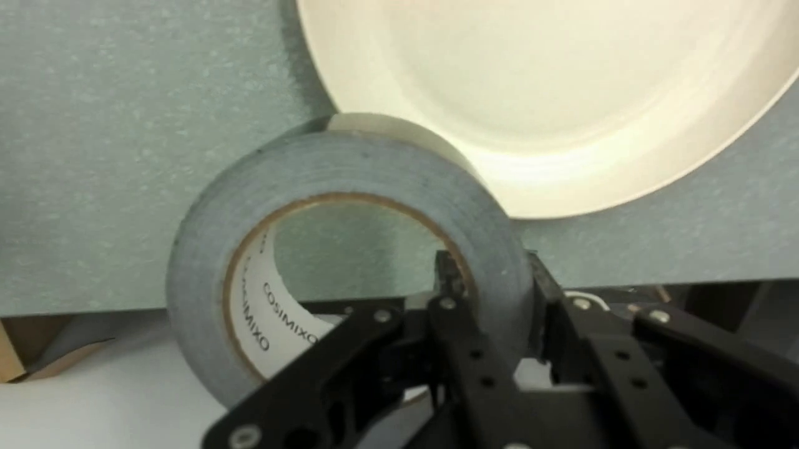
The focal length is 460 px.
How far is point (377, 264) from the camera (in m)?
0.324
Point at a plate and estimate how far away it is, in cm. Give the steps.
Location: (587, 94)
Endpoints: (339, 109), (767, 109)
Size in pixels = 767 − 339 = 428 px
True size ≈ 22.0 cm
Depth = focal length × true size ÷ size in pixels = 460 × 22.0 ÷ 428 = 23.6 cm
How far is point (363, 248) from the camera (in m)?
0.318
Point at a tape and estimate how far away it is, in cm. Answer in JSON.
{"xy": [242, 326], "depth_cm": 15.9}
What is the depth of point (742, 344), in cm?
10.7
